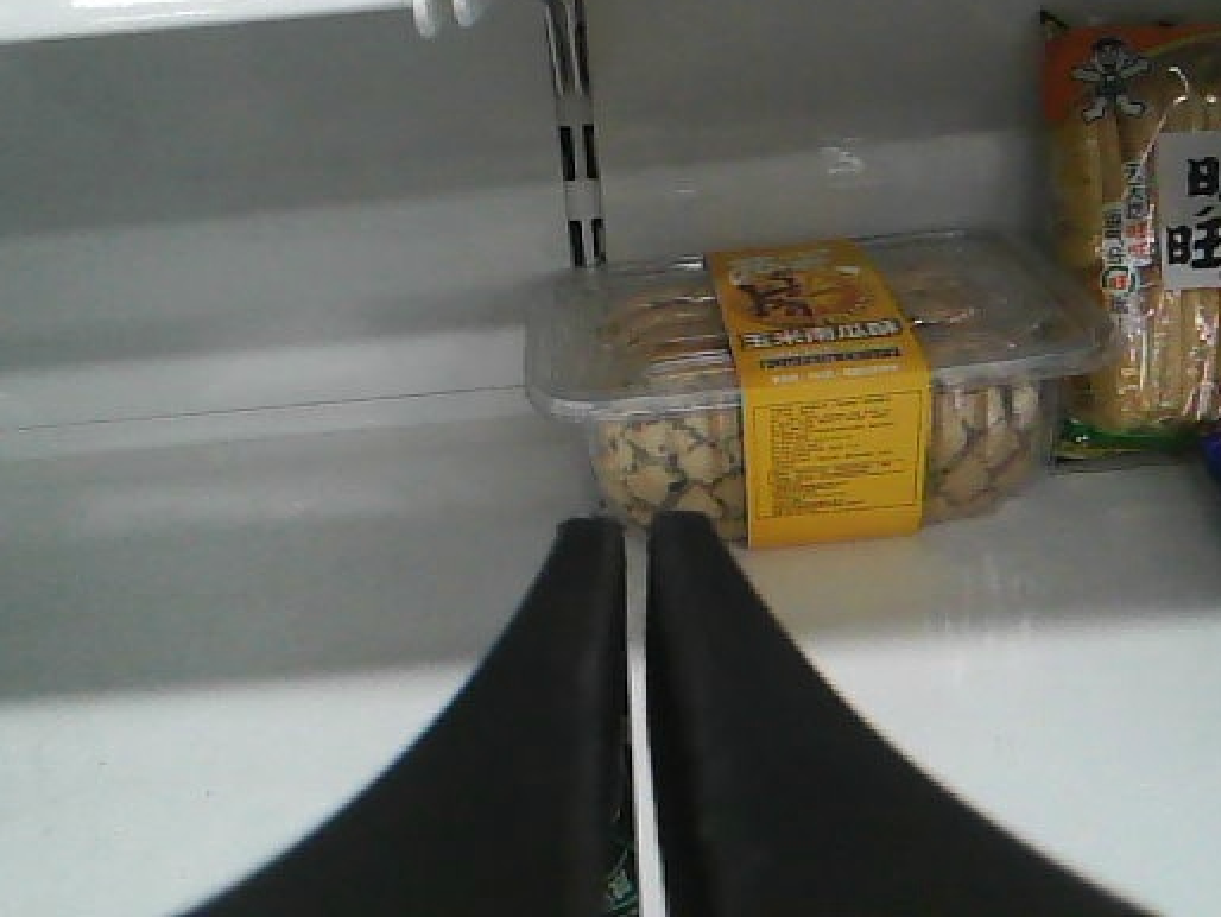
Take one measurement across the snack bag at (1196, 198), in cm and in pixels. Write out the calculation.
True size ≈ 17.4 cm
Edge pixels: (1190, 28), (1206, 422)
Size in the image = sqrt((1206 - 1190)^2 + (422 - 28)^2) = 394 px
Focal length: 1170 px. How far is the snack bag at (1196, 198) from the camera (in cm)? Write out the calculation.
Depth = focal length * true size / size in the image = 1170 * 17.4 / 394 = 51.7 cm
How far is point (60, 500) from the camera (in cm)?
59.2
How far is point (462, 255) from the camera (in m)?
0.597
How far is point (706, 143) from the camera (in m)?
0.576
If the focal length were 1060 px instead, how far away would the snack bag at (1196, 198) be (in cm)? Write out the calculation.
Depth = focal length * true size / size in the image = 1060 * 17.4 / 394 = 46.8 cm
